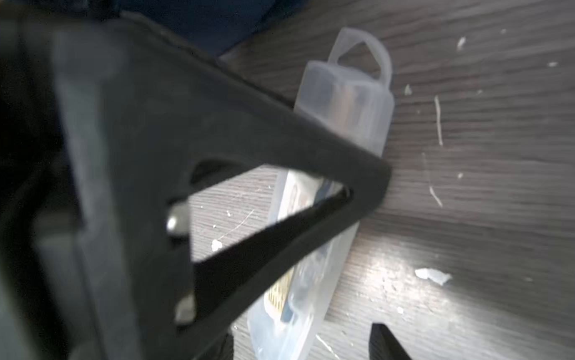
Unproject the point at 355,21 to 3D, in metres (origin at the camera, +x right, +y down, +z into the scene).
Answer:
(0.028, -0.061, 0.112)

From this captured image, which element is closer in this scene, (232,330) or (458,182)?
(458,182)

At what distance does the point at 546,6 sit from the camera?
0.08 m

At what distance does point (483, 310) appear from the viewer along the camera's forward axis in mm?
98

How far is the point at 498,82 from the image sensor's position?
0.280 feet

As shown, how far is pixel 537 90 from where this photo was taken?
8.0 cm

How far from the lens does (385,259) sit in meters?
0.12

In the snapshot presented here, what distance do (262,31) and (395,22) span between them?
6.8cm

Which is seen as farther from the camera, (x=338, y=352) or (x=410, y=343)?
(x=338, y=352)

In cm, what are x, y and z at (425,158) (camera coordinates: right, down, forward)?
(5.3, -0.8, 10.3)

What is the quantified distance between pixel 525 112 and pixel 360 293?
94 millimetres

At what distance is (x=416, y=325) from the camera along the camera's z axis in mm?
116

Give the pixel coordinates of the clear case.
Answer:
[354,115]

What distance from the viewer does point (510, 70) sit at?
8.3cm

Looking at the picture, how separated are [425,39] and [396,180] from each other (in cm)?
5.0

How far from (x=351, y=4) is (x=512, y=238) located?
0.10 metres

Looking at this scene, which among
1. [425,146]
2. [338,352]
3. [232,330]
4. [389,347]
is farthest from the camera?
[232,330]

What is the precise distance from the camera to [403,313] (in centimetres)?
11.8
